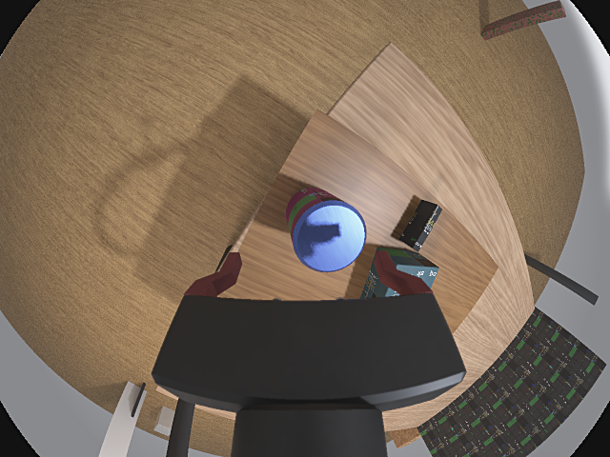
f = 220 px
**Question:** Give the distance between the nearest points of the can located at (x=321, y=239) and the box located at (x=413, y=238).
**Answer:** 120 mm.

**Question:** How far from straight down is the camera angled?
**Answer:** 19 degrees.

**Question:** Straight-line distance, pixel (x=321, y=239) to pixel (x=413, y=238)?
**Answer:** 187 mm.

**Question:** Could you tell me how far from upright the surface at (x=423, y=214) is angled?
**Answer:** 0 degrees.

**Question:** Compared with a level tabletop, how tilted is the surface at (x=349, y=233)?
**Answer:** 0 degrees.

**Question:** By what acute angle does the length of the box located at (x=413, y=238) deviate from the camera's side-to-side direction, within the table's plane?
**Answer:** 61 degrees.

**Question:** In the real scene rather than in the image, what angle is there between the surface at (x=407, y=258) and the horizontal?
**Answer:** 90 degrees.

